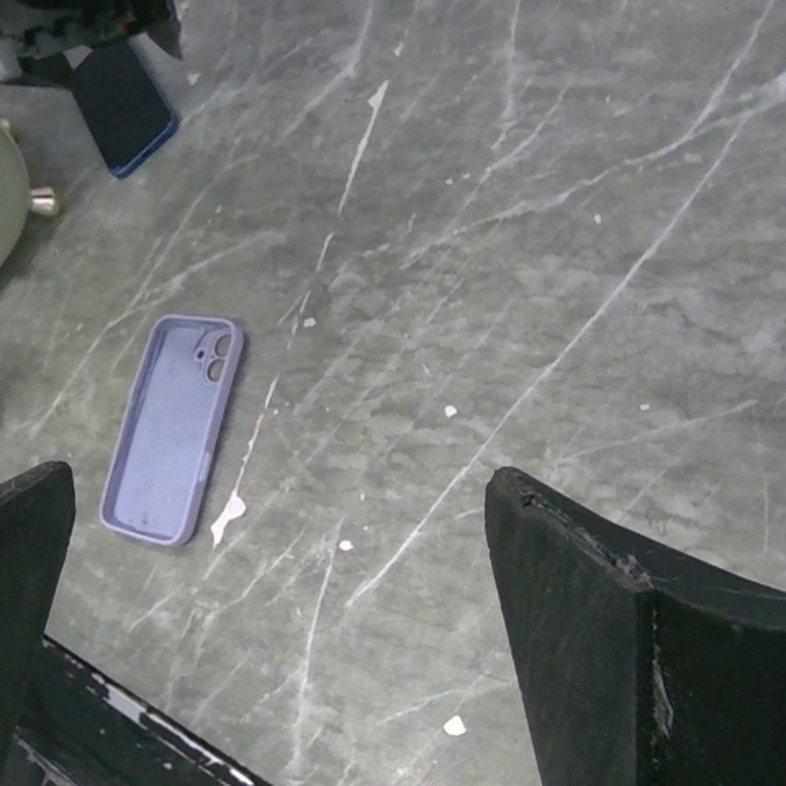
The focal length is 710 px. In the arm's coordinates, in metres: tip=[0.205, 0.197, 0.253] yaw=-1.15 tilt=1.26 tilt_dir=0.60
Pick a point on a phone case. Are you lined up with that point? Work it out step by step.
Phone case: pixel (172, 429)
Going straight down, the gripper lands at: (539, 573)
Offset right in the image: about -0.230 m
Offset up in the image: about 0.103 m
Image right, in the arm's axes = (cos(yaw), sin(yaw)) = (cos(-1.15), sin(-1.15)) = (0.408, -0.913)
Image up, in the arm's axes = (-sin(yaw), cos(yaw)) = (0.913, 0.408)
Move = offset right * image right + offset up * image up = -0.230 * (0.408, -0.913) + 0.103 * (0.913, 0.408) = (0.000, 0.252) m
New position = tip + move = (0.205, 0.197) + (0.000, 0.252) = (0.205, 0.449) m
Length of the move = sqrt(0.000^2 + 0.252^2) = 0.252 m
Lined up (within 0.02 m)? 0.252 >= 0.02, so no
